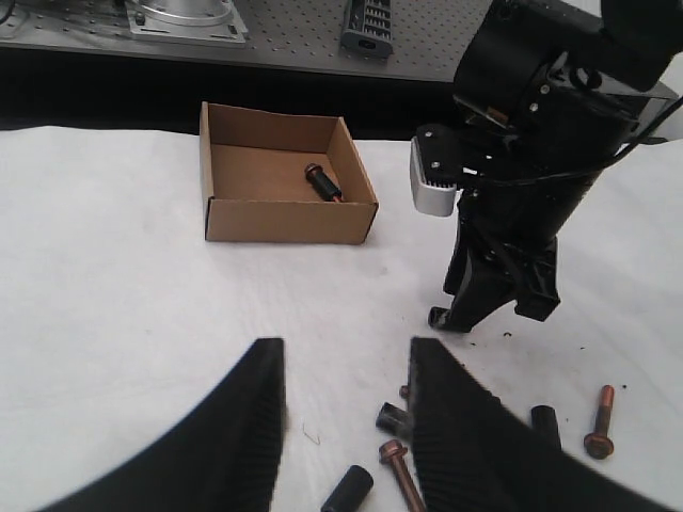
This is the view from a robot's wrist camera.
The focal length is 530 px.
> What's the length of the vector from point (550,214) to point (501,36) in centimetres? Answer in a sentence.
A straight line from point (550,214) to point (501,36) would be 11.1 cm long.
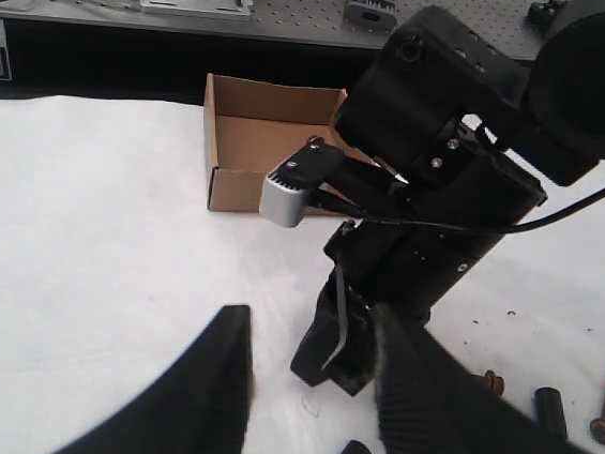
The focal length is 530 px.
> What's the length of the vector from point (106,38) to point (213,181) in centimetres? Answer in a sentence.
A straight line from point (106,38) to point (213,181) would be 24.4 cm long.
